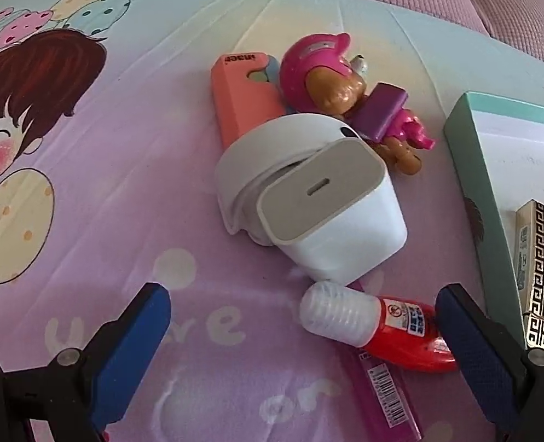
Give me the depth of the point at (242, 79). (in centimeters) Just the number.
15.7
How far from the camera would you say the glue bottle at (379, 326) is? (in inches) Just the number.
4.1
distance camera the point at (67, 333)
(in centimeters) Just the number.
11.9
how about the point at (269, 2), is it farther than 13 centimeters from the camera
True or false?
True.
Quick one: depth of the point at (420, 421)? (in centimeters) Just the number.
11.1
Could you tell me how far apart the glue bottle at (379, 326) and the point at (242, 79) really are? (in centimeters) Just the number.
12.9
